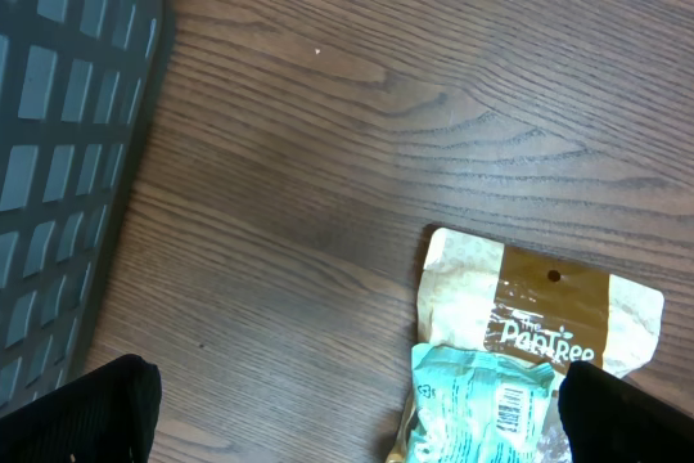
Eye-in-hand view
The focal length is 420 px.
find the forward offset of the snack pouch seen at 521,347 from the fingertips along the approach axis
12 centimeters
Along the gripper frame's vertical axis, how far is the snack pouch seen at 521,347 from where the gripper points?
Down 9 centimeters
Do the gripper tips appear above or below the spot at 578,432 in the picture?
Above
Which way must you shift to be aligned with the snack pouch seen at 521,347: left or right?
Right
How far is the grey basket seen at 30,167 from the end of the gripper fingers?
15 centimeters
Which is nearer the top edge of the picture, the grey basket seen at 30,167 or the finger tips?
The grey basket seen at 30,167
